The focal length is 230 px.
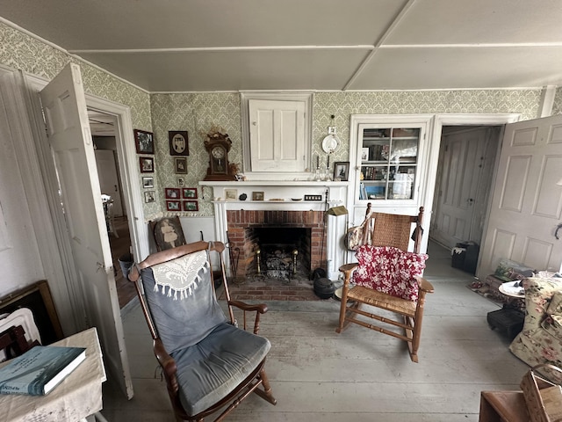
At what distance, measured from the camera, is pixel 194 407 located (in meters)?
1.12

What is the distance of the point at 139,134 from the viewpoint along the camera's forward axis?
2605 mm

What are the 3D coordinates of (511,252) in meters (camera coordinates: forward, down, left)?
(2.71, 0.48, -2.66)

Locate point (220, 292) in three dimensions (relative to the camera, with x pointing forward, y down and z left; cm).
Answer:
(286, 99, 73)

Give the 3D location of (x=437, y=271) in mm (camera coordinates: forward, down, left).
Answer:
(3354, 860, -2240)

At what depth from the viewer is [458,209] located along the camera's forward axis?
3953mm

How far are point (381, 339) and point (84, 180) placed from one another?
98.0 inches

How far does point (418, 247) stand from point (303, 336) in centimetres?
134

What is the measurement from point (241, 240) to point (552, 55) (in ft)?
10.9

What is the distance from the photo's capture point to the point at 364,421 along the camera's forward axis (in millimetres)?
1406

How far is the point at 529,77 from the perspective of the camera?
91.8 inches

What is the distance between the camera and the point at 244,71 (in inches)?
85.3

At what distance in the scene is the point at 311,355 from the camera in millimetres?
1900

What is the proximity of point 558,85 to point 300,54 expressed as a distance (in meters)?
2.99

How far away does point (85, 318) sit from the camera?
190 cm

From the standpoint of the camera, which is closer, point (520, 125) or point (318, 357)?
point (318, 357)

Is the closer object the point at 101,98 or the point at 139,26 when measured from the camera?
the point at 139,26

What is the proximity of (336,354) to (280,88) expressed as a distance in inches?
106

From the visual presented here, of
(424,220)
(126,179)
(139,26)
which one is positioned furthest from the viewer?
(424,220)

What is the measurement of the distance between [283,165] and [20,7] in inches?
87.6

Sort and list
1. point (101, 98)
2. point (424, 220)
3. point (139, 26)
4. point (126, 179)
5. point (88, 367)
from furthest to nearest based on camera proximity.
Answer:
1. point (424, 220)
2. point (126, 179)
3. point (101, 98)
4. point (139, 26)
5. point (88, 367)

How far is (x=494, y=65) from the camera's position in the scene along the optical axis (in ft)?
6.65
